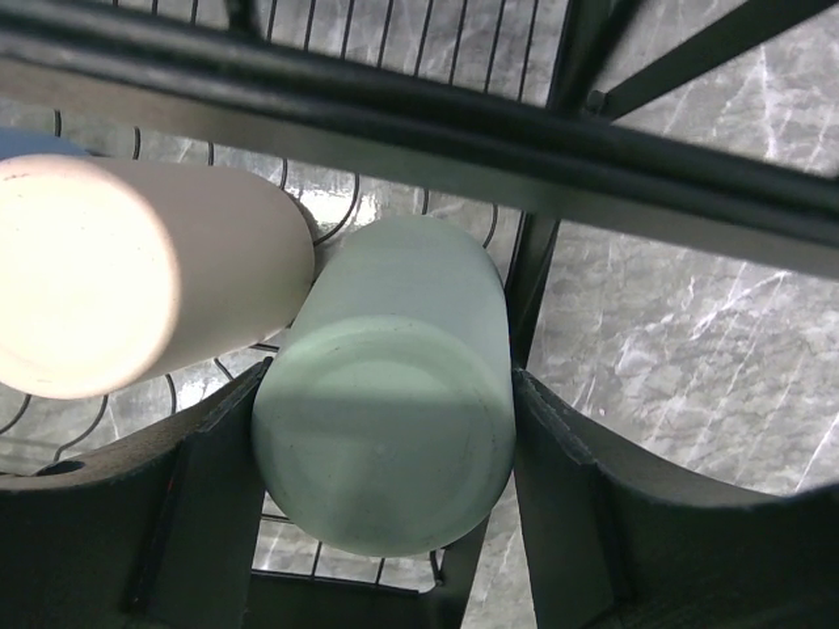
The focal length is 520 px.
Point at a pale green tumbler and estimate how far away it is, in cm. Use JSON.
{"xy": [386, 426], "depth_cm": 11.2}
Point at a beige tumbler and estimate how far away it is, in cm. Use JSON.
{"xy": [144, 269], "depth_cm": 12.3}
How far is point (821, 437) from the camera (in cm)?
31.3
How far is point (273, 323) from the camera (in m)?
0.218
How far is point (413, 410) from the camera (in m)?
0.111
